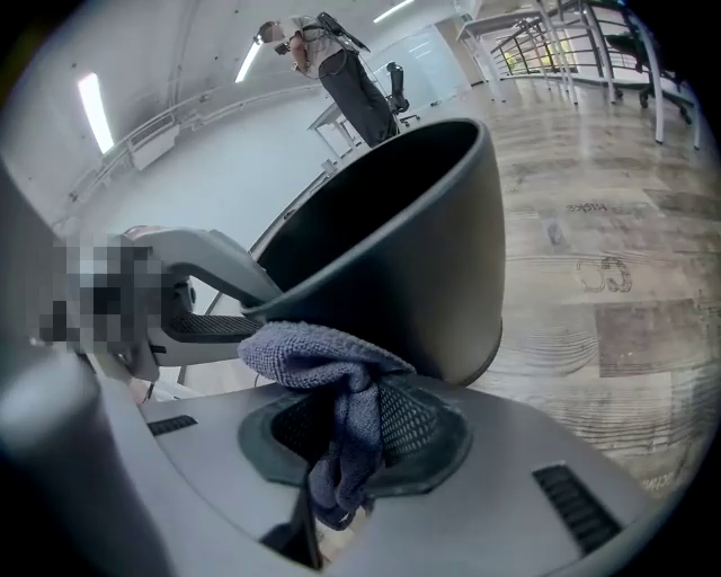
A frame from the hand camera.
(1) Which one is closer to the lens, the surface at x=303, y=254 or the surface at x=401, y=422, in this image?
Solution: The surface at x=401, y=422.
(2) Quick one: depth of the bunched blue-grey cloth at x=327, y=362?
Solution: ~8.8cm.
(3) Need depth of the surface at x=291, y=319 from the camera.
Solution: ~8.7cm.
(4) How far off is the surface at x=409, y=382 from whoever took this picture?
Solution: ~8.1cm.
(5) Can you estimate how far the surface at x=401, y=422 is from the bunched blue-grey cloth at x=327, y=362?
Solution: ~5.0cm.
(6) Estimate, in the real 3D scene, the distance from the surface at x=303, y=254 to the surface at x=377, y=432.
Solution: ~17.9cm.
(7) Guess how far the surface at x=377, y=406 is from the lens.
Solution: ~9.1cm.
